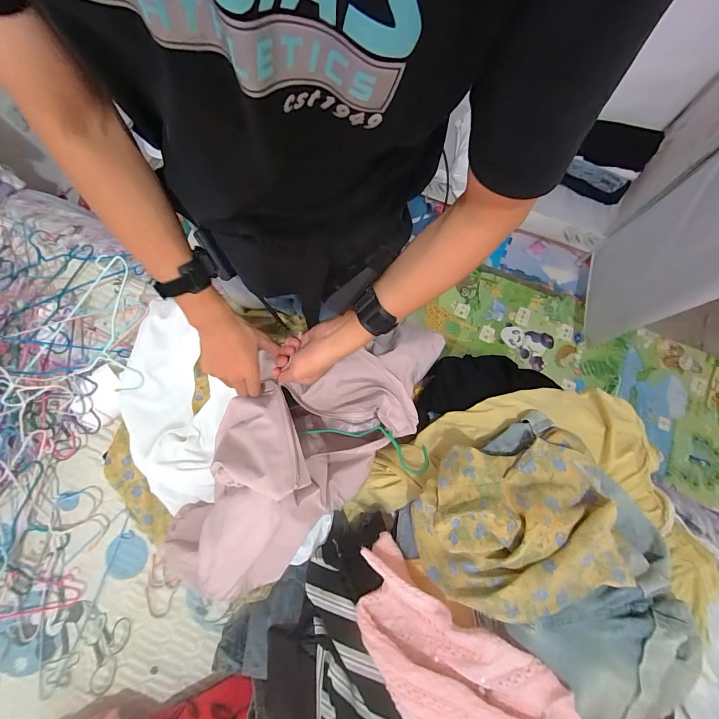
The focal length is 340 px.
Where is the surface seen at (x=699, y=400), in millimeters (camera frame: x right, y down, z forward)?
(1198, 145, 1193)

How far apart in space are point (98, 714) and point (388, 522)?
66.0 centimetres

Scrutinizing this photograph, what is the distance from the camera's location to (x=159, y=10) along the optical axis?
0.590 ft

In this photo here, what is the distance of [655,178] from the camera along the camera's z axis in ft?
3.765

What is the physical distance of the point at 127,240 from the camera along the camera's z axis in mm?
364

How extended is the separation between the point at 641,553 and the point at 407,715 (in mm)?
388

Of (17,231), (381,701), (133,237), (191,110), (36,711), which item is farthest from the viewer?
(17,231)

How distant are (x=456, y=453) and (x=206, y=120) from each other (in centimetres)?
47.5

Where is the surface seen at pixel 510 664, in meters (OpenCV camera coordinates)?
(0.185, 0.373, 0.414)

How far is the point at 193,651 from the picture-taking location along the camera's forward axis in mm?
711

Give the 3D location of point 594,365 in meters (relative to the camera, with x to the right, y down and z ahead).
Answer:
(0.874, 0.024, 1.258)

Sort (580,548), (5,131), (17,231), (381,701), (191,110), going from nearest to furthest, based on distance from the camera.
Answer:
1. (191,110)
2. (580,548)
3. (381,701)
4. (17,231)
5. (5,131)

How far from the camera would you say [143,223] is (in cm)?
36.5

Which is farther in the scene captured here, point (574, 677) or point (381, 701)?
point (381, 701)

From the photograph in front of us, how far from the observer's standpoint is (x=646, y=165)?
1176 millimetres

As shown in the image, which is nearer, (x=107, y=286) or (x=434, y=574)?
(x=434, y=574)

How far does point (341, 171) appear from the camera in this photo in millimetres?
293

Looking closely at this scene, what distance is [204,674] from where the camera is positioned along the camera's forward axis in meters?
0.696

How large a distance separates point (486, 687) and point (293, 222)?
2.005 ft

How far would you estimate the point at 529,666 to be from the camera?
1.355ft

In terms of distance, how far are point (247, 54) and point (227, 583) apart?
0.646 m

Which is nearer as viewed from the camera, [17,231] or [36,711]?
[36,711]

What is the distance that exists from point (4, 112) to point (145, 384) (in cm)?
110.5
